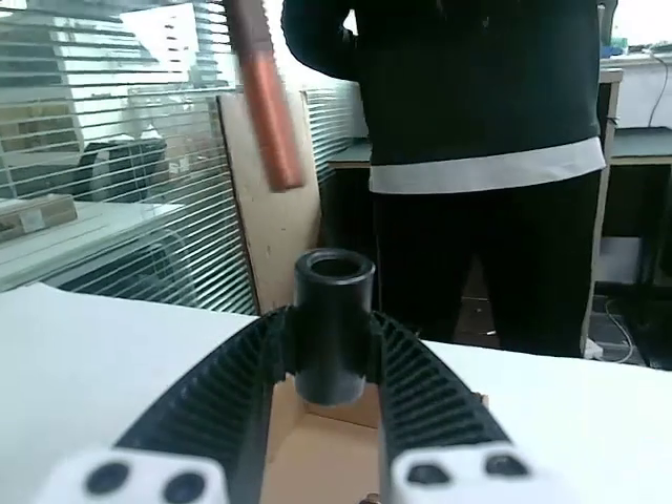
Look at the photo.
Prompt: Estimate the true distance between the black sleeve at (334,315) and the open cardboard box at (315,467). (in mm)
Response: 282 mm

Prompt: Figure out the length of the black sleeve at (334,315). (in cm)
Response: 4.5 cm

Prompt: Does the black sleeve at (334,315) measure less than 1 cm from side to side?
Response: No

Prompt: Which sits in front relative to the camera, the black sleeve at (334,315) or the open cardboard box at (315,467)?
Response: The black sleeve

